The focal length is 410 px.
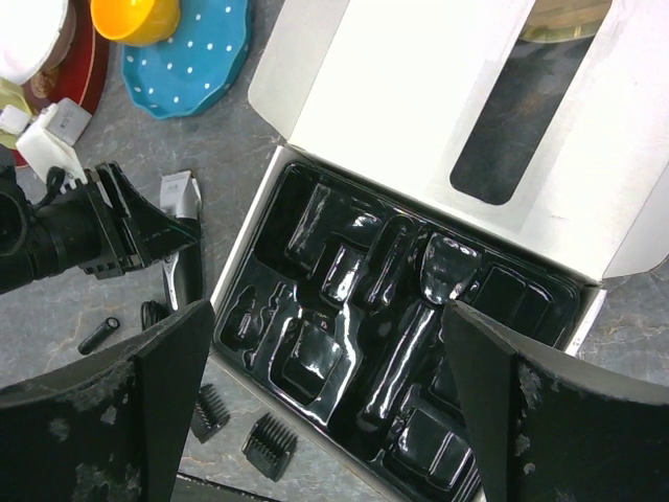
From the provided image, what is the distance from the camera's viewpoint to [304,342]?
348 millimetres

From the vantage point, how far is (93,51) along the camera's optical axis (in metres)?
0.54

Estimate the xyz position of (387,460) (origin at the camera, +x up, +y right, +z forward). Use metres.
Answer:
(-0.162, 0.043, 0.316)

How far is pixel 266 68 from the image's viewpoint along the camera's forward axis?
1.006 ft

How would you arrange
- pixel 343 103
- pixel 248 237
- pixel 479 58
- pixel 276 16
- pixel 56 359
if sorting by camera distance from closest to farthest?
pixel 479 58 → pixel 343 103 → pixel 248 237 → pixel 276 16 → pixel 56 359

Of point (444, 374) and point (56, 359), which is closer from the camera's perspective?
point (444, 374)

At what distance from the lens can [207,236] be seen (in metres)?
0.47

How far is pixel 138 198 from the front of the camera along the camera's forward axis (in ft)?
1.25

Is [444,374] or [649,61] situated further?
[444,374]

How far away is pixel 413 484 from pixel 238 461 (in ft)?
0.68

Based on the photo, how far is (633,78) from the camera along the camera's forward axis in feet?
0.81

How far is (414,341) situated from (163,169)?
372 millimetres

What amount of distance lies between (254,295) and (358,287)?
98mm

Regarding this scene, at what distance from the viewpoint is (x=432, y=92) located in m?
0.30

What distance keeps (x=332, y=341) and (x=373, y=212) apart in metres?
0.11

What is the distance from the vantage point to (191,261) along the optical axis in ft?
1.47

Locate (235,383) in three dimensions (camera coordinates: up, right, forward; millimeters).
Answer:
(-141, -104, 437)
